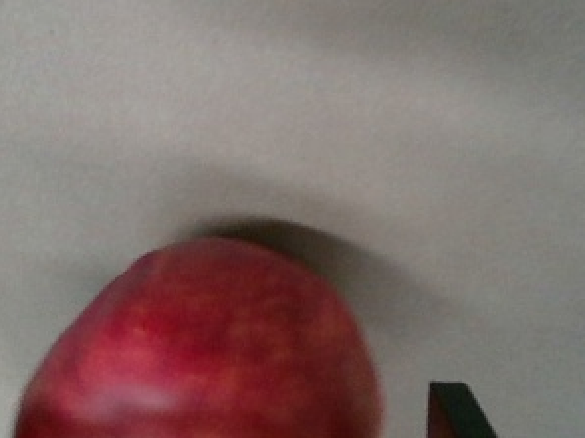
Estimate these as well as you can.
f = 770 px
camera range to the spot at column 197, row 0 - 160 millimeters
camera-to-spot at column 544, row 339 distance - 184 millimeters
the spot at column 34, row 353 camera distance - 206 millimeters
measured depth of the spot at column 439, row 159 - 168 millimeters
farther target (the spot at column 540, row 30, the spot at column 560, row 326) - the spot at column 560, row 326
d(the spot at column 197, row 0, the spot at column 344, row 18) - 31 millimeters
the spot at column 344, row 18 depth (from camera) - 157 millimeters
